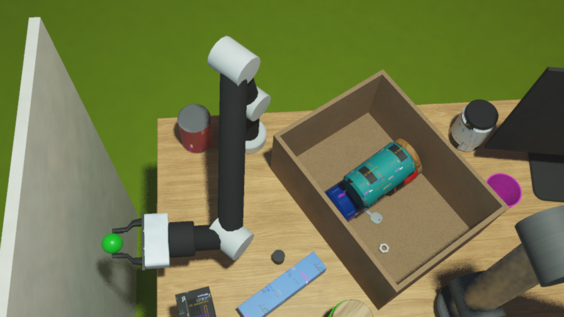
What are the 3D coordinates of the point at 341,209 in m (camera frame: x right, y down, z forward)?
(0.128, 0.109, 1.230)

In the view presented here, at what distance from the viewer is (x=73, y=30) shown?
2307mm

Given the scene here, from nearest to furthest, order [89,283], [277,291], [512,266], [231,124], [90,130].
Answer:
[512,266] < [231,124] < [277,291] < [89,283] < [90,130]

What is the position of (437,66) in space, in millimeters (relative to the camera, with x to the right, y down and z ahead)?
(629, -371, 2324)

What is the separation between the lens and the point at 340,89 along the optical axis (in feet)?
7.39

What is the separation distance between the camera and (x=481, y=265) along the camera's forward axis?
1.27m

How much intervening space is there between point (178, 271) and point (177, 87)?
112.4 centimetres

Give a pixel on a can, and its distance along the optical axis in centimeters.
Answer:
(195, 127), 126.3 centimeters

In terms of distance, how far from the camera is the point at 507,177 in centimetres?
128.4

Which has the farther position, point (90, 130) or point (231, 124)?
point (90, 130)

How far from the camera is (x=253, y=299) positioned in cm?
117.9

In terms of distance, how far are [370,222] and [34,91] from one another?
0.75 m

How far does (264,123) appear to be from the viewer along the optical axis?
1.40m

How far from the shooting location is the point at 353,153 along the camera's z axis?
1.38 m

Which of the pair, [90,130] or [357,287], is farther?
[90,130]

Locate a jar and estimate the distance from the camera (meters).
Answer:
[381,172], 1.169 meters

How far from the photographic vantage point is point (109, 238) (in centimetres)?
108.7

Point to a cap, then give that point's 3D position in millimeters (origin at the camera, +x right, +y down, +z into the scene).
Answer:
[278, 256], at (-7, 212, 1234)

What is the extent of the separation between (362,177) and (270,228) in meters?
0.25

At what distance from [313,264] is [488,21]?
5.496 feet

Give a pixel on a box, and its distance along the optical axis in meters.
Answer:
(283, 287), 1.193 meters
